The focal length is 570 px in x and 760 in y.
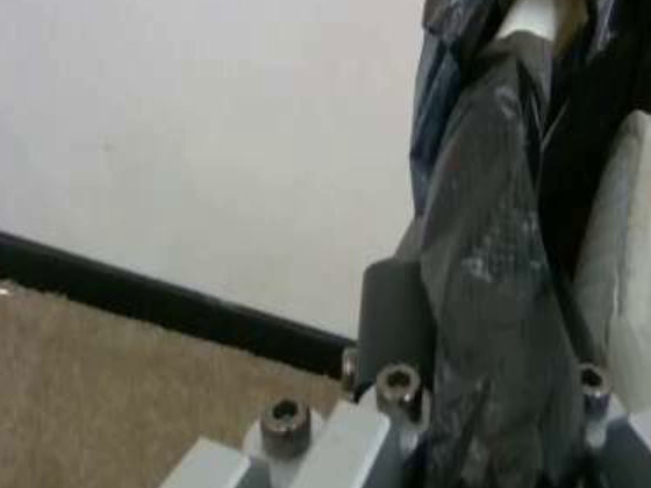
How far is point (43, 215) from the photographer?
0.651 metres

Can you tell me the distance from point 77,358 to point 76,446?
3.34 inches

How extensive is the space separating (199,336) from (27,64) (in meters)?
0.286

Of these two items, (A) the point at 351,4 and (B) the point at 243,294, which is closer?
(A) the point at 351,4

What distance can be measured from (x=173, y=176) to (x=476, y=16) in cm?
53.3

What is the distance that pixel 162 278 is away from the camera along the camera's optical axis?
69.0cm

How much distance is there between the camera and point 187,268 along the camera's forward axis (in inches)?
26.79

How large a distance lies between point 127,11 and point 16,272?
0.285 metres

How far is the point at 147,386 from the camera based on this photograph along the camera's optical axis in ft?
2.184

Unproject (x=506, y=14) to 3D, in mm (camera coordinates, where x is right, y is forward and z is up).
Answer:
(41, 125, 39)

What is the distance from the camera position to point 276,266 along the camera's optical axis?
67.3cm

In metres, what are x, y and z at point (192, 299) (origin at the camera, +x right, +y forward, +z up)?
(-0.154, 0.698, -0.049)

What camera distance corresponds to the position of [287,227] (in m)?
0.647

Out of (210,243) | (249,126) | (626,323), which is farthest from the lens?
(210,243)

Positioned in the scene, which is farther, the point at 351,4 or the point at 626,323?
the point at 351,4

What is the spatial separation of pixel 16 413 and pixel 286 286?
0.938 feet

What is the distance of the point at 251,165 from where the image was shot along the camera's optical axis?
61.1 cm

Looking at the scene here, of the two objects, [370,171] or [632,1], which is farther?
[370,171]

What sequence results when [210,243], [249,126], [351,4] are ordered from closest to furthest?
[351,4]
[249,126]
[210,243]

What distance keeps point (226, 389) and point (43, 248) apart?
23.1cm

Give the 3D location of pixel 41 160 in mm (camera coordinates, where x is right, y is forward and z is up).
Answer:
(-285, 618, 63)

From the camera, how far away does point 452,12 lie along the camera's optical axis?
4.91 inches

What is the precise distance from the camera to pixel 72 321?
27.02 inches
